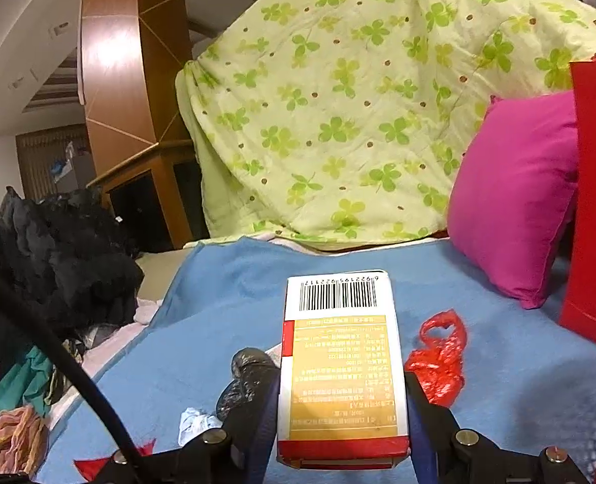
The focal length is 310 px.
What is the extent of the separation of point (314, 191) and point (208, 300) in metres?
0.466

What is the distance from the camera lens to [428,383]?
234mm

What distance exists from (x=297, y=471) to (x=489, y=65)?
2.778ft

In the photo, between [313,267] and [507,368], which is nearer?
[507,368]

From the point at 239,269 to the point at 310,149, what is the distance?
50.0cm

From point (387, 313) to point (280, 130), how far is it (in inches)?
39.54

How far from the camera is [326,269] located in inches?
27.25

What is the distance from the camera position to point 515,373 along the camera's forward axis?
0.252 metres

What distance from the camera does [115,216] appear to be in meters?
1.139

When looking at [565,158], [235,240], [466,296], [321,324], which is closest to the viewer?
[321,324]

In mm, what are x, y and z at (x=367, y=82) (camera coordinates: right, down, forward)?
(210, -539, 922)

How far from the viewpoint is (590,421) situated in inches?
6.01

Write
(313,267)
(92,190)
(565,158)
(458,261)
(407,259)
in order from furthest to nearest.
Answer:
(92,190)
(313,267)
(407,259)
(458,261)
(565,158)

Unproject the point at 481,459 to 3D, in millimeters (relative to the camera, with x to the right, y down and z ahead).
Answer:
(44, 52, 53)

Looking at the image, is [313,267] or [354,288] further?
[313,267]

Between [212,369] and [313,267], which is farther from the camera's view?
[313,267]

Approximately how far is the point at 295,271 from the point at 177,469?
2.149ft

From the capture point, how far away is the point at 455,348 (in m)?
0.257

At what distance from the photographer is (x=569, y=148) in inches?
11.43

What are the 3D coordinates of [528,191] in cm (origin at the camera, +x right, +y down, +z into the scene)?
(31.6, -8.7, 34.7)

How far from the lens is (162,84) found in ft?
3.368

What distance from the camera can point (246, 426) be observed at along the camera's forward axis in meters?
0.079

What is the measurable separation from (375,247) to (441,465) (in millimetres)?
774
